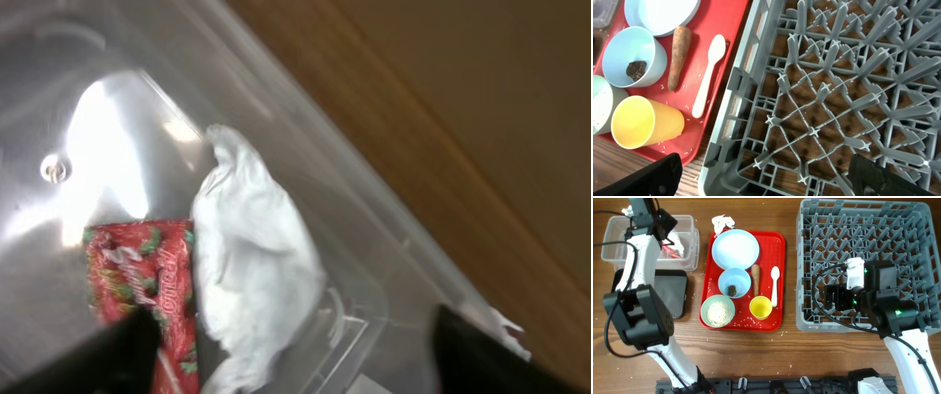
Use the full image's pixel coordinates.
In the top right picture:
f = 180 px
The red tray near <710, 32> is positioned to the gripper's left.
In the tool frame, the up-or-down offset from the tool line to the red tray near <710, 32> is 43 millimetres up.
